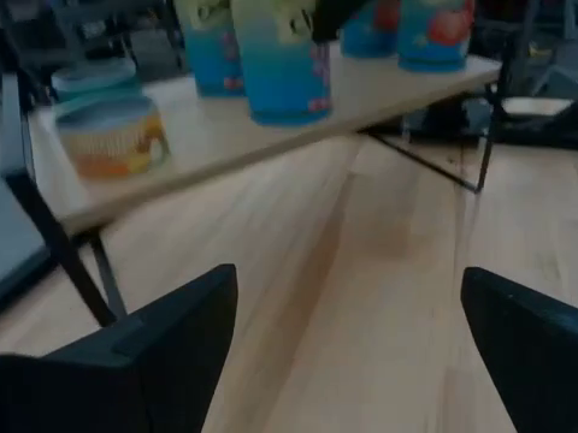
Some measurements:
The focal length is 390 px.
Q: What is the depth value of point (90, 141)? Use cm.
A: Approx. 24.2 cm
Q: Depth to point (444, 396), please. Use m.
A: Approx. 0.260 m
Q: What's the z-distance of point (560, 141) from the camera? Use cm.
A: Approx. 49.8 cm
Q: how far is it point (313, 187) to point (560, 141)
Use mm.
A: Approx. 344 mm
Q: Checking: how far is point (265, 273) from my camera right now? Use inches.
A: Approx. 15.0 in
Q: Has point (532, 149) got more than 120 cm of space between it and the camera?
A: No
